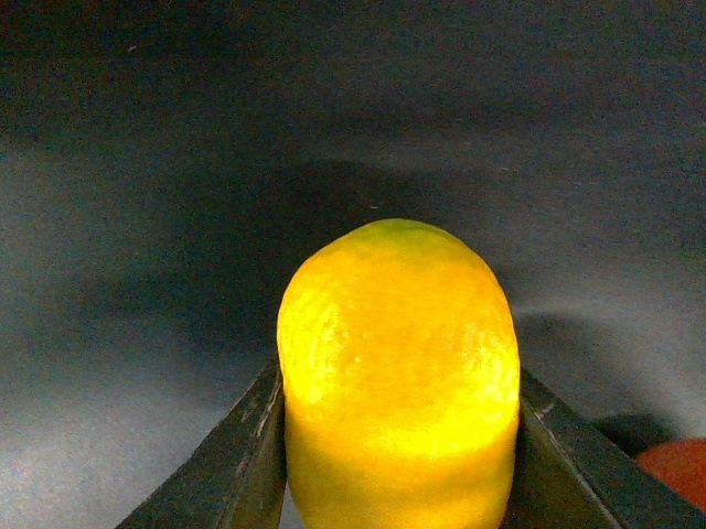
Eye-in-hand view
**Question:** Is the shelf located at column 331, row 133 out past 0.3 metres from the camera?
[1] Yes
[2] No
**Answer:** 2

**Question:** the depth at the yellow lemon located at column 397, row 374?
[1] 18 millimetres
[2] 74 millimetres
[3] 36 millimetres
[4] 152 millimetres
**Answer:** 2

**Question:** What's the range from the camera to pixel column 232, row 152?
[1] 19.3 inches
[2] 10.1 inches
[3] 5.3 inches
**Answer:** 3

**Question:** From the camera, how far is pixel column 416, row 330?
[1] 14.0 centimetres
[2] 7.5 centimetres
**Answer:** 2

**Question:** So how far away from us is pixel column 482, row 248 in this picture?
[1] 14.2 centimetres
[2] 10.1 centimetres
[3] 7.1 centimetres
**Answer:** 1

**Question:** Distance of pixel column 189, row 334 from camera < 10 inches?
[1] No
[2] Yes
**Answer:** 2

